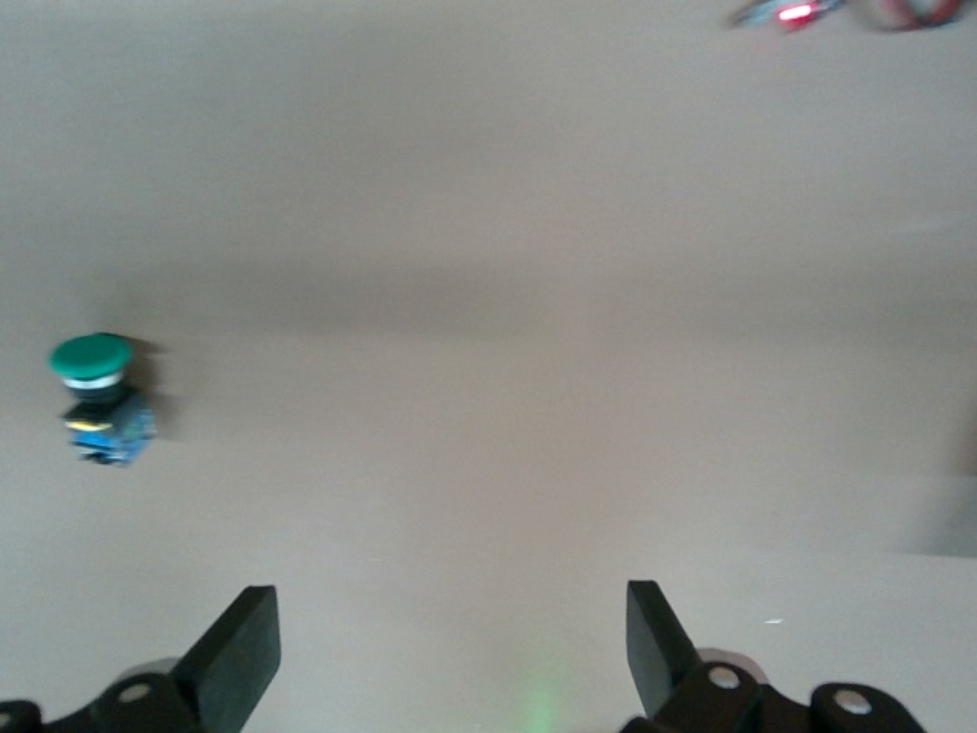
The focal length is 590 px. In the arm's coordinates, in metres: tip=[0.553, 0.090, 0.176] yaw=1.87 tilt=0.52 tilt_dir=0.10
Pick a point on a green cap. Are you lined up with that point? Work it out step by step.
Green cap: pixel (99, 355)
Going straight down, the gripper lands at: (509, 299)
Error right in the image ~ -0.236 m
Error up in the image ~ -0.034 m
Image right, in the arm's axes = (cos(yaw), sin(yaw)) = (cos(1.87), sin(1.87)) = (-0.295, 0.956)
Image up, in the arm's axes = (-sin(yaw), cos(yaw)) = (-0.956, -0.295)
Move = error right * image right + error up * image up = -0.236 * (-0.295, 0.956) + (-0.034) * (-0.956, -0.295) = (0.102, -0.216) m
Target = tip + move = (0.553, 0.090) + (0.102, -0.216) = (0.655, -0.126) m
Distance to move = sqrt(0.102**2 + (-0.216)**2) = 0.239 m
Lined up (within 0.02 m)? 0.239 >= 0.02, so no
